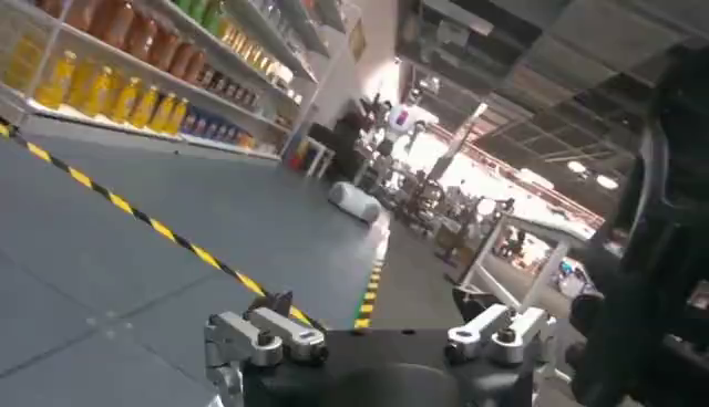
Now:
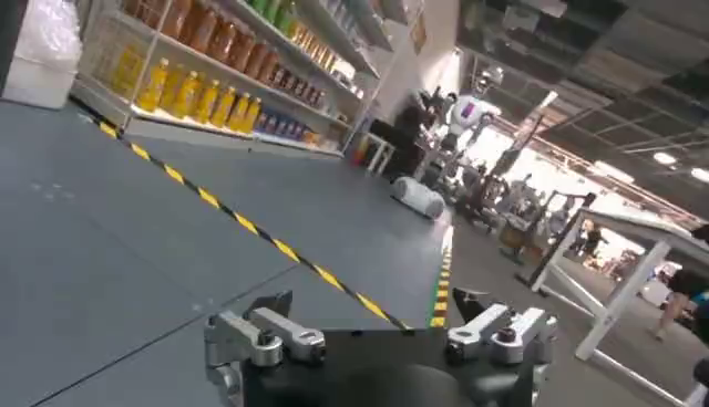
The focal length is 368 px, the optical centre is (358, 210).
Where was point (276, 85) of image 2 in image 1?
[205, 86]
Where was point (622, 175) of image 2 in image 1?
[544, 181]
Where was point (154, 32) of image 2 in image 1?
[56, 22]
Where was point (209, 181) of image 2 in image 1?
[123, 185]
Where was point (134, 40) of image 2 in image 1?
[31, 29]
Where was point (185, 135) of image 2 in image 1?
[97, 135]
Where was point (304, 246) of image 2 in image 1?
[225, 252]
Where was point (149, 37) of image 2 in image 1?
[48, 26]
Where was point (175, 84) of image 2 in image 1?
[85, 80]
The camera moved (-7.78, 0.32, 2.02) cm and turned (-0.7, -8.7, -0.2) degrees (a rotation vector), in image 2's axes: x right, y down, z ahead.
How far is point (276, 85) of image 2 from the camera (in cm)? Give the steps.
Match in image 1: (205, 86)
Lens distortion: small
With the camera's turn undone = (205, 86) rotated by (0.7, 8.7, 0.2) degrees = (267, 87)
Disparity in x = 267 − 276 = -9 px, too small to triangulate
Depth by eye ≈ 277.0 cm
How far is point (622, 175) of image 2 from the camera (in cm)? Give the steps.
Match in image 1: (544, 181)
Lens distortion: small
With the camera's turn undone = (544, 181) rotated by (0.7, 8.7, 0.2) degrees = (621, 174)
Disparity in x = 621 − 622 = -1 px, too small to triangulate
Depth by eye ≈ 713.8 cm
